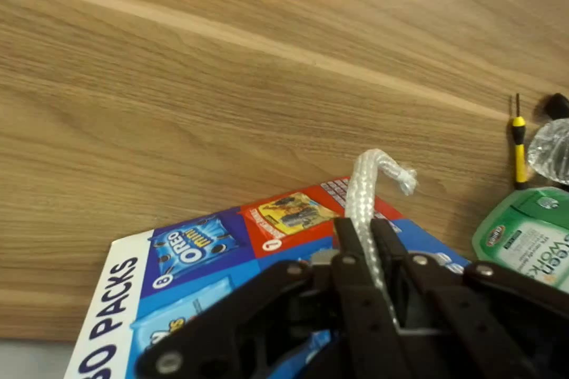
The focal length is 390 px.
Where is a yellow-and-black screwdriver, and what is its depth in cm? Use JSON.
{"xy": [519, 121], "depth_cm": 39.7}
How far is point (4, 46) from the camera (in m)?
0.286
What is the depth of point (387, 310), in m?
0.095
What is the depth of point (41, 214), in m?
0.337
